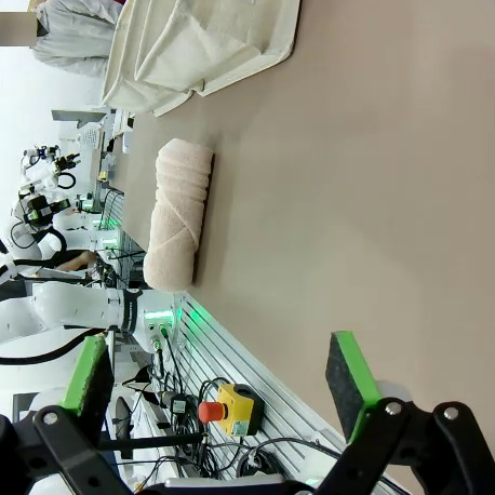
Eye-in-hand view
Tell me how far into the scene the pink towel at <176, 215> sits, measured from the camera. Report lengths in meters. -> It's 0.537 m away.
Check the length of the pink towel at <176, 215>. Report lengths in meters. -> Looks like 0.211 m.
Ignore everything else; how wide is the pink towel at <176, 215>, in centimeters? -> Something like 7.1 cm.
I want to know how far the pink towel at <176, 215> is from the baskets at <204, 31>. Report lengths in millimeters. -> I get 259 mm.
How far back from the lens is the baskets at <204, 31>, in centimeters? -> About 34.7 cm from the camera.
